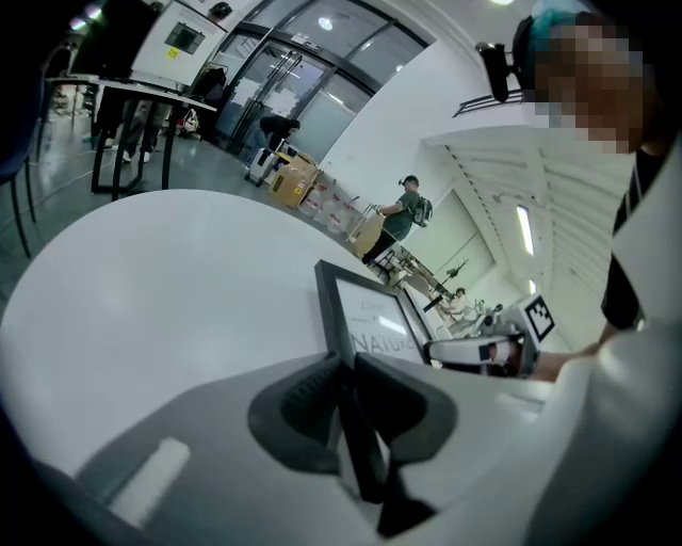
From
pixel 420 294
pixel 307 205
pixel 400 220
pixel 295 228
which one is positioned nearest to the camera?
pixel 295 228

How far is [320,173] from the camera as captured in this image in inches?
91.80

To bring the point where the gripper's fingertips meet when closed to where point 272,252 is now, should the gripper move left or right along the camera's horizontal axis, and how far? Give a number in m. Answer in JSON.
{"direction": "left", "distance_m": 0.104}

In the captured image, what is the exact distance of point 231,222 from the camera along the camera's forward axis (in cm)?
18.0

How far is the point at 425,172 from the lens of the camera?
2.726 metres

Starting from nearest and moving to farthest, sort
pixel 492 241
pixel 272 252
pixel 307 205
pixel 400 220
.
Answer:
pixel 272 252
pixel 400 220
pixel 307 205
pixel 492 241

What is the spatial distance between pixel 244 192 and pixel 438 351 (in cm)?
238.4

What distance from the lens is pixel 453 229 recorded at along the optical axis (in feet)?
11.909

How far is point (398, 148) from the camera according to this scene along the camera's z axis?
2.463 metres

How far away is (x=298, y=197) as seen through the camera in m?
2.256

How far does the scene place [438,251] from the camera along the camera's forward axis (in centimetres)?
396.5

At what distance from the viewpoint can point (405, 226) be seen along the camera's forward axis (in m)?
2.101

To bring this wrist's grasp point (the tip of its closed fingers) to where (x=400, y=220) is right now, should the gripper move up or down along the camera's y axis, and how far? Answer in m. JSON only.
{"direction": "up", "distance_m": 0.778}

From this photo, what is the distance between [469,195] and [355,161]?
275.4 centimetres

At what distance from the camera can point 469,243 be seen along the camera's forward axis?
152.78 inches

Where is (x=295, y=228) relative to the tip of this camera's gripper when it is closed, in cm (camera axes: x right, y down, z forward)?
(-9.8, -13.4, 16.9)

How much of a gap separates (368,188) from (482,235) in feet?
11.588

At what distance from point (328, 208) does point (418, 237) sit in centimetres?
237.1

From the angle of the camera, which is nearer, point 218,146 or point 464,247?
point 218,146

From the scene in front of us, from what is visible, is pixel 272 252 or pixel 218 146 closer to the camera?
pixel 272 252

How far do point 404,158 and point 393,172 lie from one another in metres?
0.344

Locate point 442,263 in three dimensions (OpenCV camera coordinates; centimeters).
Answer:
(278.4, -26.5, 421.6)

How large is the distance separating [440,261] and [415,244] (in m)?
1.083

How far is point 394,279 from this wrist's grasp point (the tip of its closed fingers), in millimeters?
3323

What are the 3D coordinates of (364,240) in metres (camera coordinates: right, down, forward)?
(0.420, -0.714, 3.454)

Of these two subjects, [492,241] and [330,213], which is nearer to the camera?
[330,213]

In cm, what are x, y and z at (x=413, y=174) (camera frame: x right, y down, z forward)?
(134.6, -195.3, 275.0)
